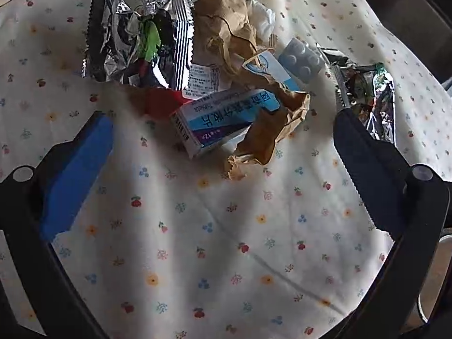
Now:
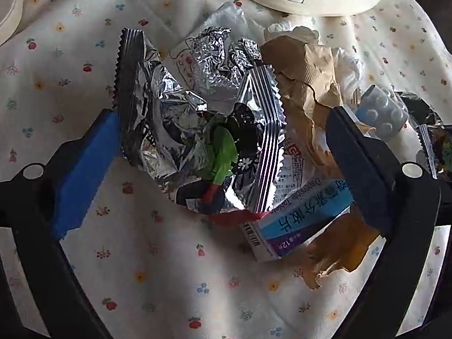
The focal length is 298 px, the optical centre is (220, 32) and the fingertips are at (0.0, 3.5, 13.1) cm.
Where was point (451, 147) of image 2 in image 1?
[362, 83]
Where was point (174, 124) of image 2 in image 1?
[124, 30]
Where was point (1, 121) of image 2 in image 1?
[3, 55]
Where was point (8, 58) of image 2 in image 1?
[11, 12]
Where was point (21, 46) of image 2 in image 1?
[22, 4]
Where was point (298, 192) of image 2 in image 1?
[216, 97]
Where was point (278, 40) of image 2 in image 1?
out of view
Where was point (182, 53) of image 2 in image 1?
[138, 7]
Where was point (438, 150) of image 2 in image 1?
[351, 86]
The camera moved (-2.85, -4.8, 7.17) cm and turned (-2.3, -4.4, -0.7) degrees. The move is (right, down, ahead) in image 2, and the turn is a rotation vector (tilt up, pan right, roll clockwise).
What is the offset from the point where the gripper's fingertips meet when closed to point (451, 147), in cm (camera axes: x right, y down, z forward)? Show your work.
In image 1: (362, 83)
Lens distortion: too large to triangulate
Depth by eye ≈ 16.0 cm
Right of the camera ≈ 17.2 cm
Down from the camera ≈ 8.6 cm
From the fingertips = (right, down, depth) - fingertips = (17.2, 8.6, 16.0) - (0.0, 3.5, 13.1) = (17.2, 5.1, 2.9) cm
Would the fingertips close on that exact spot? no
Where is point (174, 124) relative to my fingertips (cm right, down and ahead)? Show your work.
In image 1: (124, 30)
Lens distortion: small
With the camera's turn undone = (124, 30) rotated by (2.3, 4.4, 0.7) degrees = (149, 17)
Disparity in y = 17 - 124 = -107 px
Pixels from centre = 17 - 32 = -15 px
Depth = (focal length × move down - pixels from centre × move ahead) / disparity = (298 × (-4.8) - (-15) × 7.17) / (-107) = (-1430.4 - (-107.55)) / (-107) = -1322.85 / (-107) = 12.4 cm
Right of the camera ≈ -2.0 cm
Down from the camera ≈ 4.0 cm
From the fingertips = (right, down, depth) - fingertips = (-2.0, 4.0, 12.4) - (0.0, 3.5, 13.1) = (-2.0, 0.5, -0.7) cm
Would the fingertips close on that exact spot? yes
